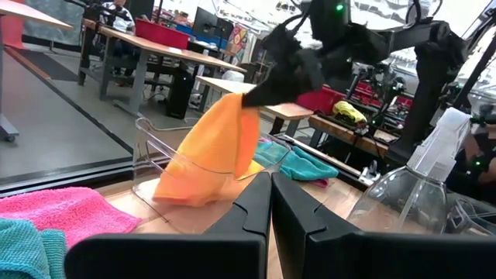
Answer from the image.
Prompt: Compute the distance between the fingertips and the orange towel located at (211, 163). Answer in a sentence.
Response: It measures 0.260 m.

Prompt: How far must the jaws travel forward to reach the level of the pink towel located at (70, 209)? Answer in a sentence.
Response: It's 0.149 m.

Prompt: Horizontal and vertical move so the jaws point at the pink towel located at (70, 209)? Answer in a sentence.
Response: The offset is 0.221 m left and 0.118 m down.

